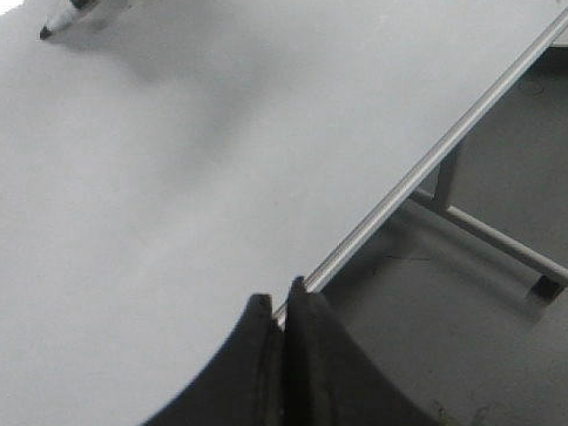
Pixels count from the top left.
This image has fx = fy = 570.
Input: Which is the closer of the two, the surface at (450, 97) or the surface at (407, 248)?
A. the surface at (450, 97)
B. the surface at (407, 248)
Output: A.
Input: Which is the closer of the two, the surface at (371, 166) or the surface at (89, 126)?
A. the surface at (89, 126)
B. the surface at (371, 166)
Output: A.
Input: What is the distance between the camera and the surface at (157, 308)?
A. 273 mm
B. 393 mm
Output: B.
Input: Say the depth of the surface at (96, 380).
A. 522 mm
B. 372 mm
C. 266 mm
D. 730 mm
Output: B.
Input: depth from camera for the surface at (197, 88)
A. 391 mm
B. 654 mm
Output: A.
